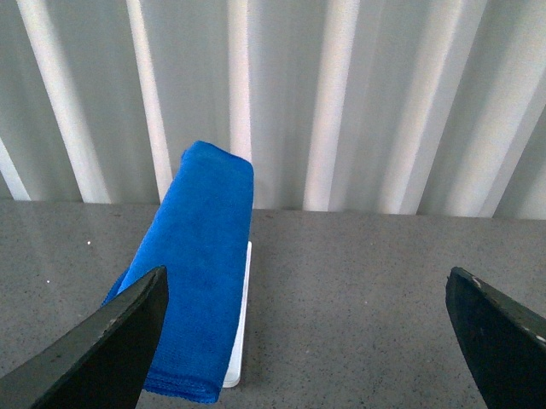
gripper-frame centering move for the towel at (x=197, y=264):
left 3.1 in / down 5.1 in
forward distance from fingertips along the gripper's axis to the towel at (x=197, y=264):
6.6 in
